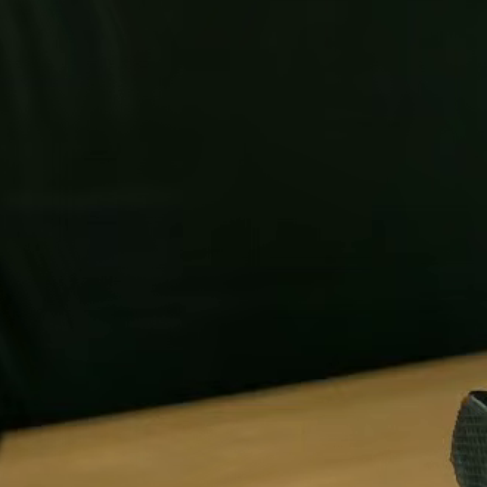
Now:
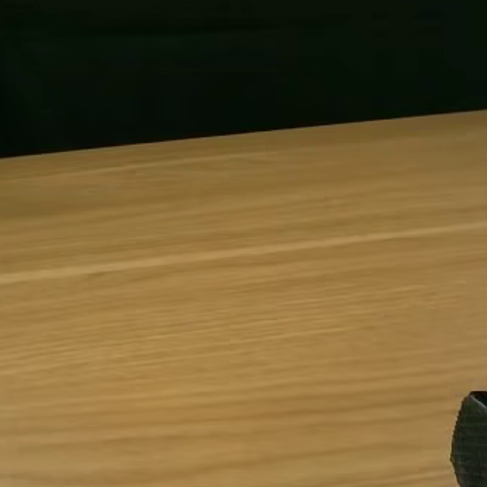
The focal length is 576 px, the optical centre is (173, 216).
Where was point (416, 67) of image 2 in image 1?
[418, 308]
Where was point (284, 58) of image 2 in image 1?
[296, 310]
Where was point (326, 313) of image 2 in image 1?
out of view
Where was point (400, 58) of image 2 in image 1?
[402, 302]
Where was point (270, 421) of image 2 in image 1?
out of view
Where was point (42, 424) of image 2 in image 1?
out of view
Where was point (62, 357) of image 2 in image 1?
out of view
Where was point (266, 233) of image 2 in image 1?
out of view
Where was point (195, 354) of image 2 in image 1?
out of view
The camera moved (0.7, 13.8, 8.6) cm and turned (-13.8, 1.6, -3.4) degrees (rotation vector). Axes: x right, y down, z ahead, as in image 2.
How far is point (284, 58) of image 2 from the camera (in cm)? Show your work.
Same point in image 1: (296, 310)
Lens distortion: small
Corrected for the turn = (296, 310) rotated by (13.8, -1.6, 3.4) degrees = (276, 177)
Disparity in y = 177 - 58 = 119 px
Pixels from centre = 177 - 216 = -39 px
Depth = (focal length * move down - pixels from centre * move ahead) / disparity = (576 * 13.8 - (-39) * 8.6) / 119 = (7948.8 - (-335.4)) / 119 = 8284.2 / 119 = 69.6 cm
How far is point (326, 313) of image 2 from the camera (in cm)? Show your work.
Same point in image 1: out of view, so can't triangulate
Estimated depth: about 35.7 cm
